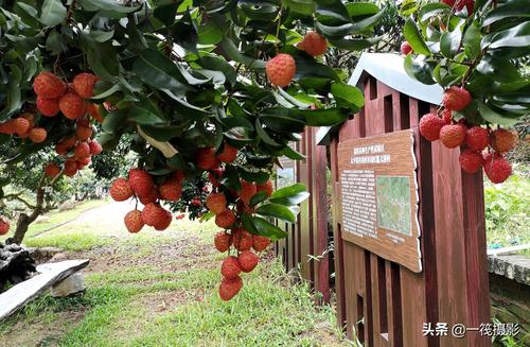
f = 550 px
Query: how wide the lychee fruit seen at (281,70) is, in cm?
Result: 3.6 cm
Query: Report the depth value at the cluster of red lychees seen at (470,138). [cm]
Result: It's about 69.5 cm away.
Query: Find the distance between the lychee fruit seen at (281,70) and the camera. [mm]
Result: Looks like 581 mm.
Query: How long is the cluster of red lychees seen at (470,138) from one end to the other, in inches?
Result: Approximately 5.2 in.
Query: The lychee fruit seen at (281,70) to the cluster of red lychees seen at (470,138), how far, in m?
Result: Roughly 0.276 m in a straight line.
